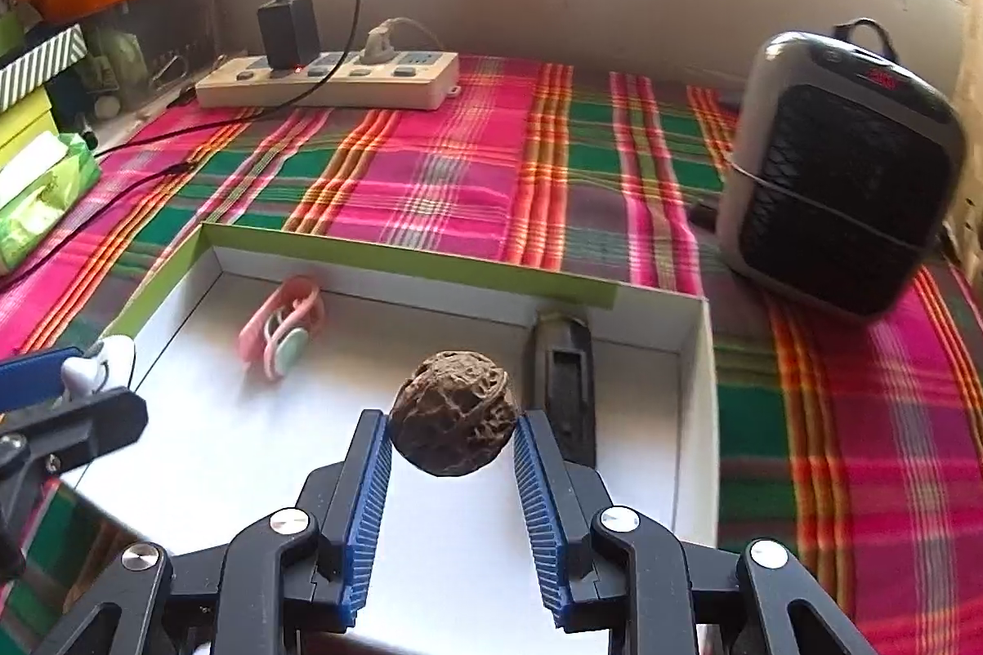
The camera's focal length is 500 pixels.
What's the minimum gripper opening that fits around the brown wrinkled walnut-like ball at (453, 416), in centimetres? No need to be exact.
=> Approx. 3 cm
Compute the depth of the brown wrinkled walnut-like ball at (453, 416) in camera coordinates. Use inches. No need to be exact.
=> Approx. 4 in
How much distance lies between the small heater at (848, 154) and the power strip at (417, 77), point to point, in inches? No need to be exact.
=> Approx. 12 in
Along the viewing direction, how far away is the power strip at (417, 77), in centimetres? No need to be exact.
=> Approx. 37 cm
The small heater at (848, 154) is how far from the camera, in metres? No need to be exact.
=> Approx. 0.16 m
